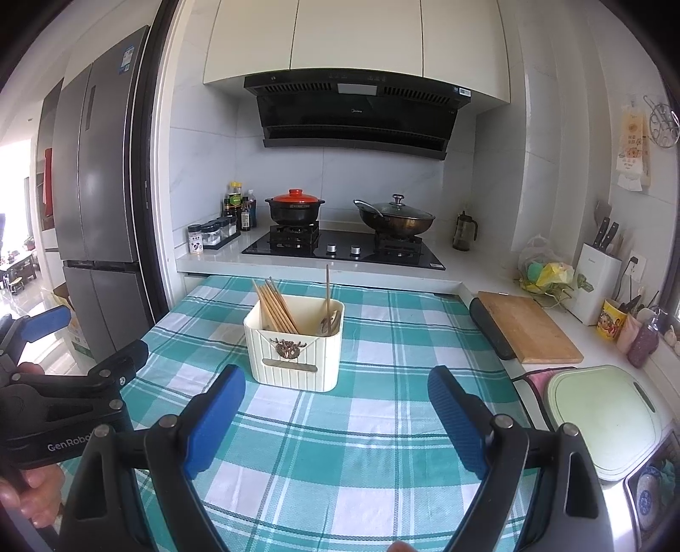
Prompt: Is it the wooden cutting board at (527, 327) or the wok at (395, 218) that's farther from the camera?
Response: The wok is the farther one.

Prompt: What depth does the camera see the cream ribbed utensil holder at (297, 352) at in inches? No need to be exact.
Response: Roughly 16 inches from the viewpoint.

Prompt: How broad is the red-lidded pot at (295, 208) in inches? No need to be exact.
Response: 8 inches or so.

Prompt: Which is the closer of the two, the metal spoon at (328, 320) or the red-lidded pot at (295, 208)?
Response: The metal spoon is nearer the lens.

